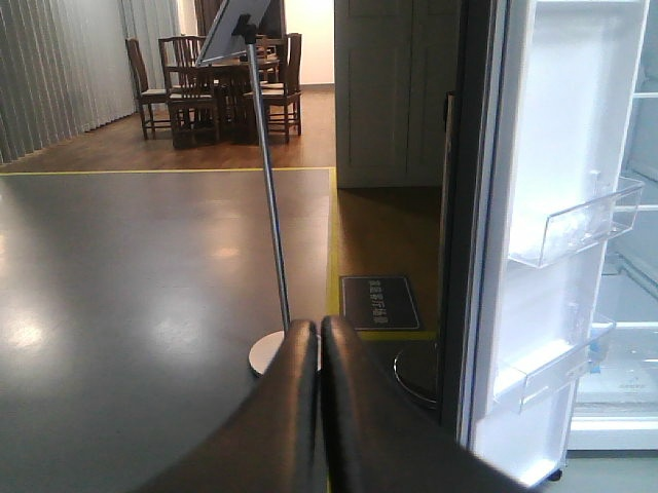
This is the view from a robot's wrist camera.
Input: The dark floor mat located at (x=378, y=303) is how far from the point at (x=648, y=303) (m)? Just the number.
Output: 0.92
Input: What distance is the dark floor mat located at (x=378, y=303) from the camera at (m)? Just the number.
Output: 2.01
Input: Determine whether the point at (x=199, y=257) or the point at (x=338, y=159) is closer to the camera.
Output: point at (x=199, y=257)
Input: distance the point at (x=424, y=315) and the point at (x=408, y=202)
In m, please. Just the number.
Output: 1.31
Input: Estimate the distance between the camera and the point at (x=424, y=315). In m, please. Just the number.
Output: 1.91
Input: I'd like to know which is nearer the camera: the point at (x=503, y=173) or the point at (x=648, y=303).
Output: point at (x=503, y=173)
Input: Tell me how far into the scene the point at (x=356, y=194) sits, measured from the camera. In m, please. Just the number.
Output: 3.33
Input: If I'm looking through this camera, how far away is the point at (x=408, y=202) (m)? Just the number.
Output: 3.13
